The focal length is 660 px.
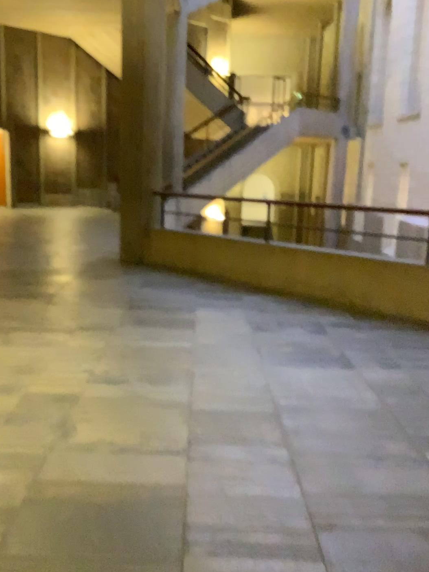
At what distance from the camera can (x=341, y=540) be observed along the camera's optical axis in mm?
2205

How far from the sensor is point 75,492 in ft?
7.99

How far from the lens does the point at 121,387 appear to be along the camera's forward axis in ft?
11.8

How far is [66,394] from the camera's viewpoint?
3469 millimetres

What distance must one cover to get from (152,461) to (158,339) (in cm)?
196

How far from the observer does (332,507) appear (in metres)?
2.43

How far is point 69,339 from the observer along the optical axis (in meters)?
4.53

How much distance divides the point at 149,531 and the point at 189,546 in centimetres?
16

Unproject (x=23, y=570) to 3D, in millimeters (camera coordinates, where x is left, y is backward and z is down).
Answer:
(578, -1941, 868)

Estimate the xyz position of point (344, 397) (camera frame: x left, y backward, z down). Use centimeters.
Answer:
(-72, -366, 62)

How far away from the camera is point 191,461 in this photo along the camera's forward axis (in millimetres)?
2749

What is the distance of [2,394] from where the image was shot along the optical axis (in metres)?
3.43

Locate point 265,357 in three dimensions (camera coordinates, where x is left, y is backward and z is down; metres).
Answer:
(-0.34, -4.36, 0.48)

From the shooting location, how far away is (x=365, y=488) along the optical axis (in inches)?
102
